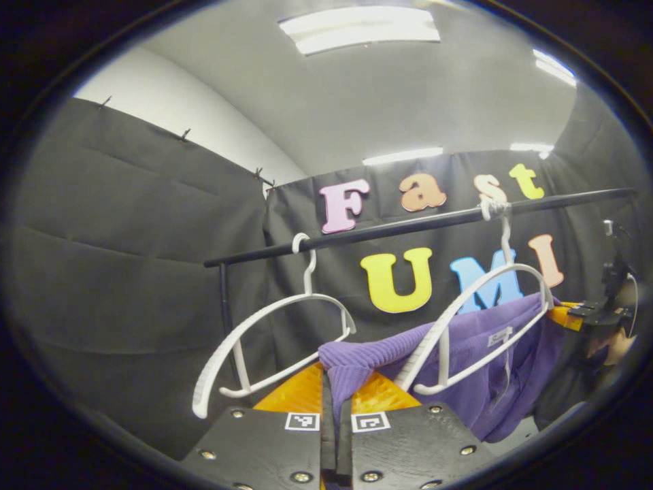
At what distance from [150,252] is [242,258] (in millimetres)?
587

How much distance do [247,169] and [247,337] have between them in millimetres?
1132

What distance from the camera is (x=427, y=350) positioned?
11.8 cm

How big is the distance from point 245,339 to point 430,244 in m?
0.967

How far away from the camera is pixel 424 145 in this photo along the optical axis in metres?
2.284

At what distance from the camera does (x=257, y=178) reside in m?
1.324

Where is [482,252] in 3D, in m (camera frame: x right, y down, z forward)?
(0.692, 0.034, 0.787)

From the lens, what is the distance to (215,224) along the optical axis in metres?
0.951

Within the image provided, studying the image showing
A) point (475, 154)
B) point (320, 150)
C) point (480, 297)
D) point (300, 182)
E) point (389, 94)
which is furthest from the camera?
point (320, 150)

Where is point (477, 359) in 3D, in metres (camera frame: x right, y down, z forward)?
(0.139, 0.119, 0.137)

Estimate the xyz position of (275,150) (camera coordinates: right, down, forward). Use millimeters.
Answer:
(-557, -1167, 2109)

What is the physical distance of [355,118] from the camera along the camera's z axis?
6.460 ft

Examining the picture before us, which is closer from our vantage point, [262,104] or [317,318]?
[317,318]

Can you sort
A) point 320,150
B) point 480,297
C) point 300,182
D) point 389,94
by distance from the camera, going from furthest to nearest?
point 320,150 → point 389,94 → point 300,182 → point 480,297

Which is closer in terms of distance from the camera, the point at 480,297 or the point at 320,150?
the point at 480,297

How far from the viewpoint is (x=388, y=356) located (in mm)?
113

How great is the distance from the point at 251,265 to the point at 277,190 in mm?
589

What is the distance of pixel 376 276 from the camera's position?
3.055 ft

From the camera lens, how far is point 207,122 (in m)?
1.208

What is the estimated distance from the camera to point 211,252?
0.891 m

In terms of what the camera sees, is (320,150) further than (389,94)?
Yes

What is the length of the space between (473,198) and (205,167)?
136.2cm

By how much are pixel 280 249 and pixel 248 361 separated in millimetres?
816
